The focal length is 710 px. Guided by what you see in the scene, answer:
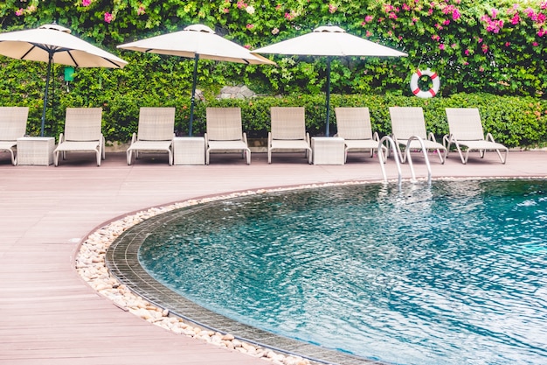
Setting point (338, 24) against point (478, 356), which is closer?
point (478, 356)

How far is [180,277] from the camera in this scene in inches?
204

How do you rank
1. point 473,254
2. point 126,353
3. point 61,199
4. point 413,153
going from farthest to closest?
point 413,153 → point 61,199 → point 473,254 → point 126,353

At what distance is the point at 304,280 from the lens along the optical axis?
5152 millimetres

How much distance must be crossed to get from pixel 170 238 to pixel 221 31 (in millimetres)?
8392

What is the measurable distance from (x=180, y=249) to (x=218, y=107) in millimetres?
7301

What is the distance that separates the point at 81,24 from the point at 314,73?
179 inches

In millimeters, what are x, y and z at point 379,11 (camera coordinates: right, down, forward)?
(2066, -3316, 13797)

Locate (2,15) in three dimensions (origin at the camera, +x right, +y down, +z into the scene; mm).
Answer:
(-4981, -3064, 13016)

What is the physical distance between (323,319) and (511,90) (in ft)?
37.9

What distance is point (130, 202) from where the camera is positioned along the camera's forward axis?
7922 millimetres

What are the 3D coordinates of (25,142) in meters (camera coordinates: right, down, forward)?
(-3.84, -0.62, 10.98)

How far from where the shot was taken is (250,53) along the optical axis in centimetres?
1174

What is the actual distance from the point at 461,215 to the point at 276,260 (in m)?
2.76

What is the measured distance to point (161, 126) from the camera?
39.0 ft

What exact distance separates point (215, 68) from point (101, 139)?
3165 millimetres

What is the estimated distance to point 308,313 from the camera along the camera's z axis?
442cm

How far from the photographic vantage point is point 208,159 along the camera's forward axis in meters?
11.4

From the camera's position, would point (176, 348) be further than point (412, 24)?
No

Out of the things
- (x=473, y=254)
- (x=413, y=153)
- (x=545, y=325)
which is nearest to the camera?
(x=545, y=325)

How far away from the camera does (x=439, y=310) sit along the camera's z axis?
179 inches

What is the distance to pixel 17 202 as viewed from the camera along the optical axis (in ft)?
25.7

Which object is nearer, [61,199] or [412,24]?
[61,199]
